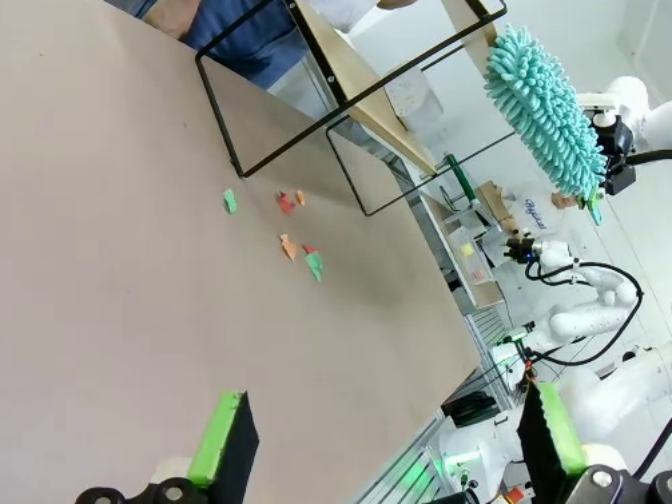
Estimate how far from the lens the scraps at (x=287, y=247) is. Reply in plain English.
The estimated depth of the scraps at (x=287, y=247) from the camera is 23.0 inches.
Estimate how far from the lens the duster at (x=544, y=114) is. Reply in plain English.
The estimated depth of the duster at (x=544, y=114) from the camera is 20.4 inches.
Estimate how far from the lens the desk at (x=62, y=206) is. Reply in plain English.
The estimated depth of the desk at (x=62, y=206) from the camera is 12.4 inches.
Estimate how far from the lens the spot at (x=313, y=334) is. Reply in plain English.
The estimated depth of the spot at (x=313, y=334) from the camera is 21.1 inches.
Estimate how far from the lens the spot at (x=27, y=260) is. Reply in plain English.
The estimated depth of the spot at (x=27, y=260) from the camera is 10.5 inches.
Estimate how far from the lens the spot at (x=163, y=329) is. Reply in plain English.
The estimated depth of the spot at (x=163, y=329) from the camera is 13.7 inches.
